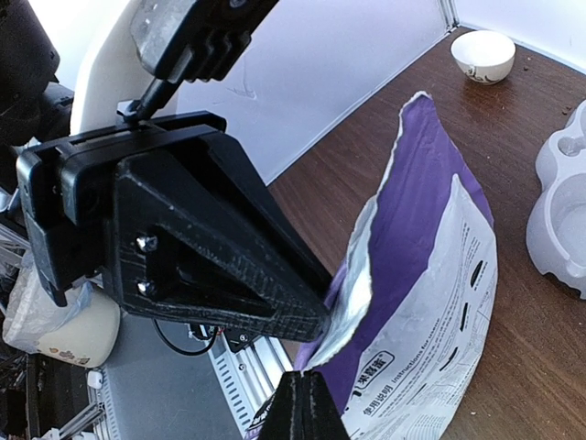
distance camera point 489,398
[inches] Roughly 10.2 inches.
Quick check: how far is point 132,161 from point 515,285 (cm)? Somewhere around 39.4 centimetres.
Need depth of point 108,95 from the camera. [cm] 8.9 centimetres or so.
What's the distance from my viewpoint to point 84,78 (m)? 0.079 metres or so.
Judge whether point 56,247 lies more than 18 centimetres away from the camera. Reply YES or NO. NO
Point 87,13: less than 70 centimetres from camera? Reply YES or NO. YES
